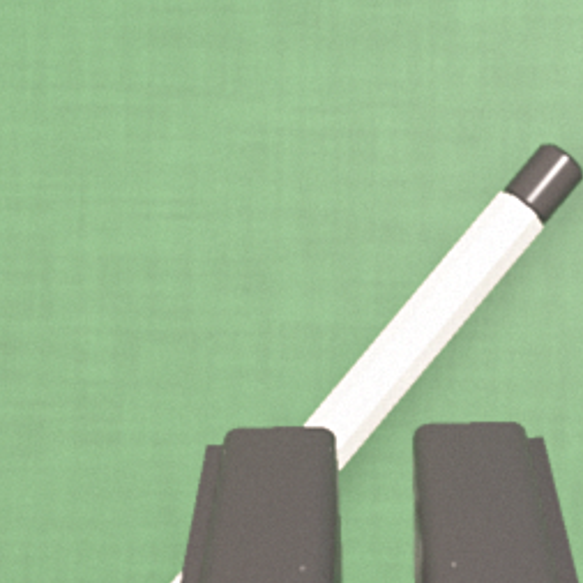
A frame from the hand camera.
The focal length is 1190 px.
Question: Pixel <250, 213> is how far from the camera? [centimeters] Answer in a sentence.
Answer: The depth is 22.0cm.

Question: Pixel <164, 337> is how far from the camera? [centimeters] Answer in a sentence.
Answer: The depth is 22.0cm.

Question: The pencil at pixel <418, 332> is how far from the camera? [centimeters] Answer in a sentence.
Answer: The depth is 20.6cm.

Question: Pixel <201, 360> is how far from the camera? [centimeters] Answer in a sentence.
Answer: The depth is 21.8cm.

